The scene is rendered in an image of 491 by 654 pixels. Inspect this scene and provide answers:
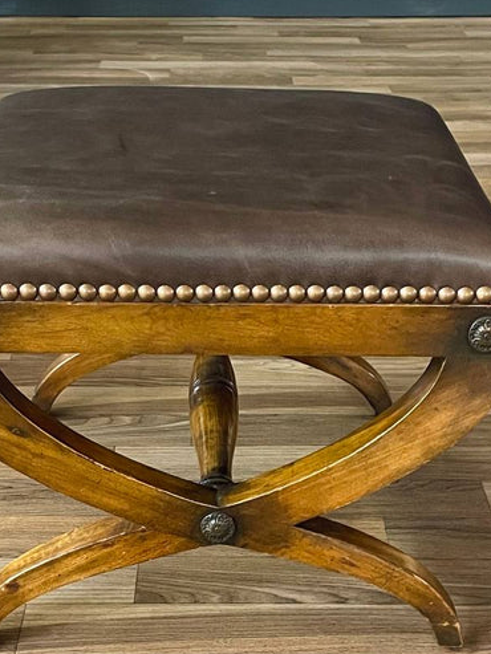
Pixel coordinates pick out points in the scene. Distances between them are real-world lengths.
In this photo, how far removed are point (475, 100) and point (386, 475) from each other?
1.71 metres

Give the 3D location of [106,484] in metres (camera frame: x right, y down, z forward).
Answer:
(-0.12, 0.13, 1.02)

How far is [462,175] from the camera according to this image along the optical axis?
1045 mm

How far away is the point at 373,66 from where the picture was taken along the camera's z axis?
2780 mm

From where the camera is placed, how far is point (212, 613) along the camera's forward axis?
113cm

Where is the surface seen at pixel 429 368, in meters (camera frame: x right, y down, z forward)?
(0.15, 0.03, 0.98)

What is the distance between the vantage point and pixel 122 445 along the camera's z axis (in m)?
1.39

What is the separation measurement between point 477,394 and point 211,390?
1.21 ft

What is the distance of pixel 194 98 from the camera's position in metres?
1.17

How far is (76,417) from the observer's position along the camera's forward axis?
1.45 m

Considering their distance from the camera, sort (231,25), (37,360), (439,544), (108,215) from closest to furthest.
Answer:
1. (108,215)
2. (439,544)
3. (37,360)
4. (231,25)

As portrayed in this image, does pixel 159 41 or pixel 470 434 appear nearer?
pixel 470 434

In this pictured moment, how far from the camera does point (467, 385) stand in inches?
37.6

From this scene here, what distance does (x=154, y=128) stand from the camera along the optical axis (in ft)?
3.55

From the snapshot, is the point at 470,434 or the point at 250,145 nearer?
the point at 250,145

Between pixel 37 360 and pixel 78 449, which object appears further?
pixel 37 360

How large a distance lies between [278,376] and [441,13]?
193 cm

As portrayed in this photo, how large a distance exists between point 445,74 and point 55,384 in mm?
1616

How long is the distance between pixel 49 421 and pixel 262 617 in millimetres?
282

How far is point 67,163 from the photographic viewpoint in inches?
39.3

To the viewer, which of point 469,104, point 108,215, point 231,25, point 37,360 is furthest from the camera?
point 231,25

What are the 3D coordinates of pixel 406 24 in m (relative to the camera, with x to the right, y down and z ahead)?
(0.41, -0.77, 3.15)

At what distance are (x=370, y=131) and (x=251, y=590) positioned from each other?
0.44m
